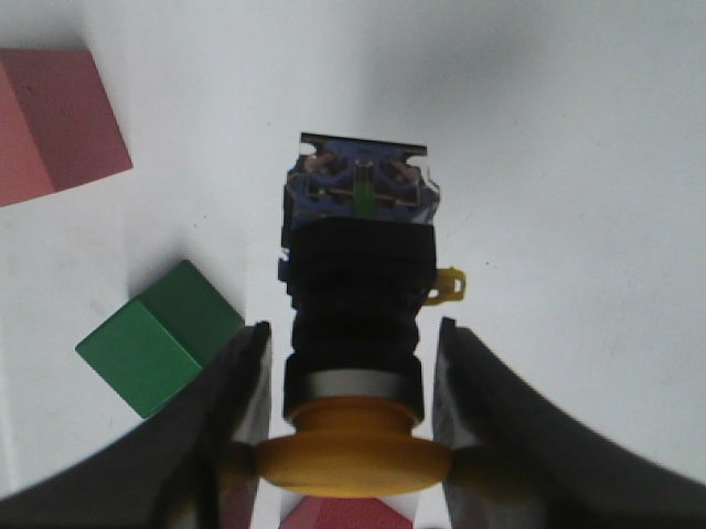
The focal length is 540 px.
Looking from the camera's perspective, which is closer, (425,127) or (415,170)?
(415,170)

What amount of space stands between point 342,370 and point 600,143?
0.189m

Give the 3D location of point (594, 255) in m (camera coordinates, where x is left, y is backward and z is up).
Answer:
(-0.112, -0.253, -0.007)

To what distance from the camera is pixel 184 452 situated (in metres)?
0.069

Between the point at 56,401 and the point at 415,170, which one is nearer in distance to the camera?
the point at 415,170

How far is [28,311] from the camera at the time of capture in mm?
321

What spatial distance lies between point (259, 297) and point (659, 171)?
201 mm

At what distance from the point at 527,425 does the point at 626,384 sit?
0.226m

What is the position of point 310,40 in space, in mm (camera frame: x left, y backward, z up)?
(20, -251, 92)

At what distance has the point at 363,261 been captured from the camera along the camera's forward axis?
0.369 feet

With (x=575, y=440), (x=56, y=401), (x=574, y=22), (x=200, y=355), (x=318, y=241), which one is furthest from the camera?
(x=56, y=401)

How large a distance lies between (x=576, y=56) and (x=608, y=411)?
0.173 m

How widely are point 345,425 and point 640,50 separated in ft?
0.686

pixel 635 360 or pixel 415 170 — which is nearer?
pixel 415 170

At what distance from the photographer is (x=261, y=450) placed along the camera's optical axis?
0.322 feet

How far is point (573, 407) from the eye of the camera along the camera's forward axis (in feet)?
0.910

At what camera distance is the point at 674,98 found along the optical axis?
0.229m

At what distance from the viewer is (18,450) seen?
356 mm

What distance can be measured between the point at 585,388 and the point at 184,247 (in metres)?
0.219

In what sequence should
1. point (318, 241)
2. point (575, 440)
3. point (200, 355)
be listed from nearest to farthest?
point (575, 440)
point (318, 241)
point (200, 355)

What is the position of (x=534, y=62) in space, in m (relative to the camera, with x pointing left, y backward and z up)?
(-0.078, -0.235, 0.077)

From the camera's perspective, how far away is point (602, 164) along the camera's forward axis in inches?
9.52

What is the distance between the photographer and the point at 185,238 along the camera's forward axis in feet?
0.951
